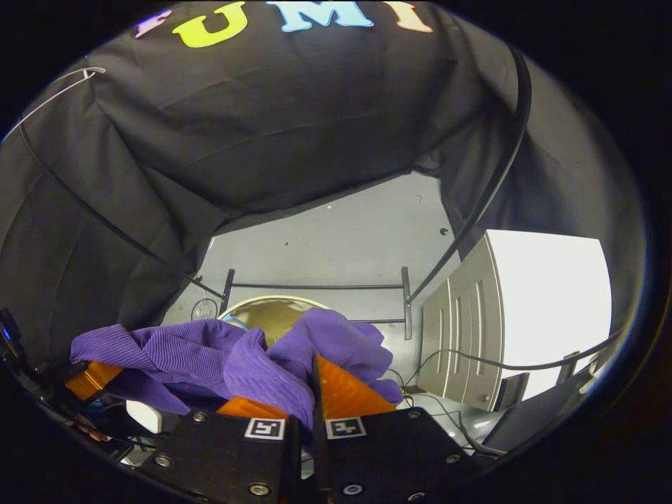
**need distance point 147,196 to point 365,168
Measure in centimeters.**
about 112.6cm

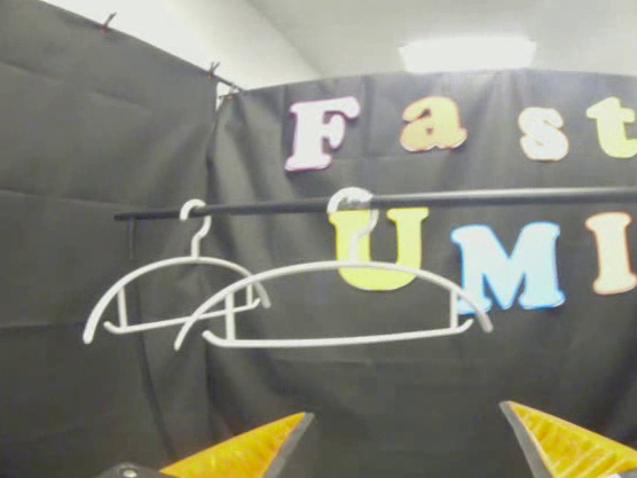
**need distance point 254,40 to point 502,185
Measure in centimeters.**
about 232.0cm

